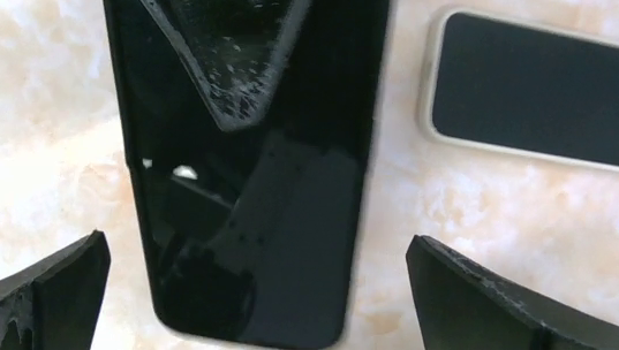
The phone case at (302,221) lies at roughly 158 mm from the camera.
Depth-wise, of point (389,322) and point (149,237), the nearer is point (149,237).
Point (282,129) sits 143 mm from the camera.
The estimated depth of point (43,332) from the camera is 100 mm.
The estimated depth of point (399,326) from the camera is 297 mm.
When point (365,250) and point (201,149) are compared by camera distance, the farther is point (365,250).
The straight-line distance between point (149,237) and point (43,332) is 69 mm.
